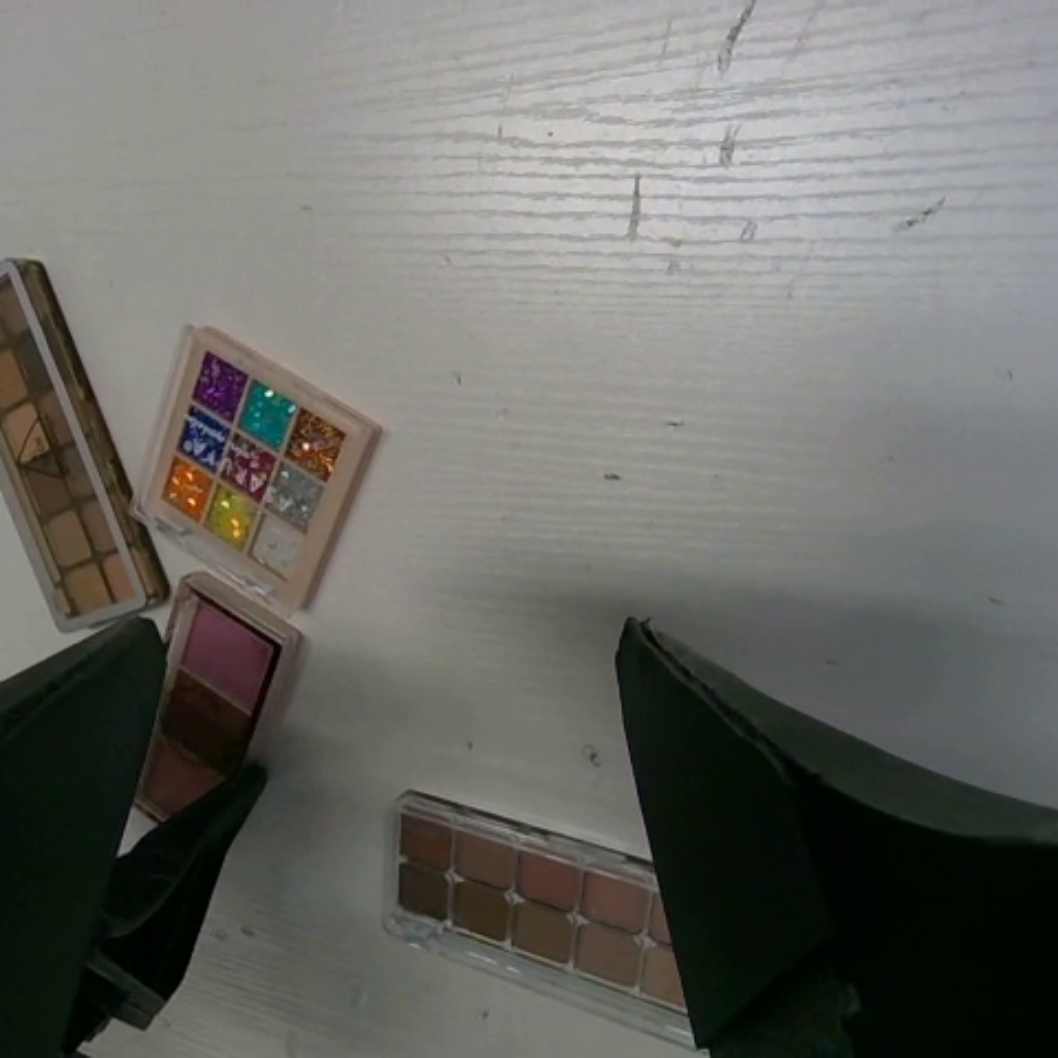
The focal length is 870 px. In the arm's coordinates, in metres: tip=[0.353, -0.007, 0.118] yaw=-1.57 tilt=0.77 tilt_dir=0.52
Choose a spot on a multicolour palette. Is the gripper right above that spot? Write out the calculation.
Multicolour palette: at (256, 461)
Where the gripper would land: (565, 522)
Offset right in the image: about -0.100 m
Offset up in the image: about 0.011 m
Image right, in the arm's axes = (cos(yaw), sin(yaw)) = (cos(-1.57), sin(-1.57)) = (0.001, -1.000)
Image up, in the arm's axes = (-sin(yaw), cos(yaw)) = (1.000, 0.001)
Move = offset right * image right + offset up * image up = -0.100 * (0.001, -1.000) + 0.011 * (1.000, 0.001) = (0.011, 0.100) m
Target = tip + move = (0.353, -0.007) + (0.011, 0.100) = (0.364, 0.093) m
Length of the move = sqrt(0.011^2 + 0.100^2) = 0.101 m
Lined up (within 0.02 m)? 0.101 >= 0.02, so no
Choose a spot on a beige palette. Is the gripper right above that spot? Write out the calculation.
Beige palette: at (1, 329)
Where the gripper would land: (565, 522)
Offset right in the image: about -0.210 m
Offset up in the image: about 0.051 m
Image right, in the arm's axes = (cos(yaw), sin(yaw)) = (cos(-1.57), sin(-1.57)) = (0.001, -1.000)
Image up, in the arm's axes = (-sin(yaw), cos(yaw)) = (1.000, 0.001)
Move = offset right * image right + offset up * image up = -0.210 * (0.001, -1.000) + 0.051 * (1.000, 0.001) = (0.051, 0.210) m
Target = tip + move = (0.353, -0.007) + (0.051, 0.210) = (0.404, 0.203) m
Length of the move = sqrt(0.051^2 + 0.210^2) = 0.216 m
Lined up (within 0.02 m)? 0.216 >= 0.02, so no
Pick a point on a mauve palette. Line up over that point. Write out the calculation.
Mauve palette: at (554, 913)
Where the gripper would land: (565, 522)
Offset right in the image: about 0.003 m
Offset up in the image: about -0.125 m
Image right, in the arm's axes = (cos(yaw), sin(yaw)) = (cos(-1.57), sin(-1.57)) = (0.001, -1.000)
Image up, in the arm's axes = (-sin(yaw), cos(yaw)) = (1.000, 0.001)
Move = offset right * image right + offset up * image up = 0.003 * (0.001, -1.000) + (-0.125) * (1.000, 0.001) = (-0.125, -0.003) m
Target = tip + move = (0.353, -0.007) + (-0.125, -0.003) = (0.228, -0.010) m
Length of the move = sqrt((-0.125)^2 + (-0.003)^2) = 0.125 m
Lined up before moving (within 0.02 m)? 0.125 >= 0.02, so no
